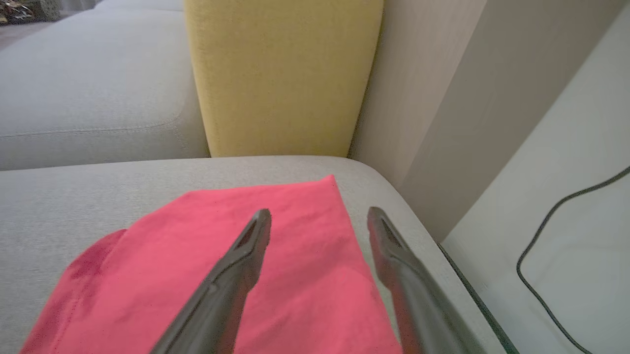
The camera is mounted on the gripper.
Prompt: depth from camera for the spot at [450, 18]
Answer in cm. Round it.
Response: 30

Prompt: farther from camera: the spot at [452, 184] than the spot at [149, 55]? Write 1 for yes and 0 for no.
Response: 0

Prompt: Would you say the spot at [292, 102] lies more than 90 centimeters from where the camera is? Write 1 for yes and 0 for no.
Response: 0

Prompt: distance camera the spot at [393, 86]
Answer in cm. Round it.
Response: 42

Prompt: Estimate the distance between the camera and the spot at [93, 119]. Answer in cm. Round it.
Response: 42

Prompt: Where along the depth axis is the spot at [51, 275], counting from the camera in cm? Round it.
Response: 19

